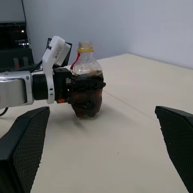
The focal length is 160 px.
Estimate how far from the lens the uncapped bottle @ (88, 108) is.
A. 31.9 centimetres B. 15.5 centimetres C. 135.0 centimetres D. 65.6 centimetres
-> A
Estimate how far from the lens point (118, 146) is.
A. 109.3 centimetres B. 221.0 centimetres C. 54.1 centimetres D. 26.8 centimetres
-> D
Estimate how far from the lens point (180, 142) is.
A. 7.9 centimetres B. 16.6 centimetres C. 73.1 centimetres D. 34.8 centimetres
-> A
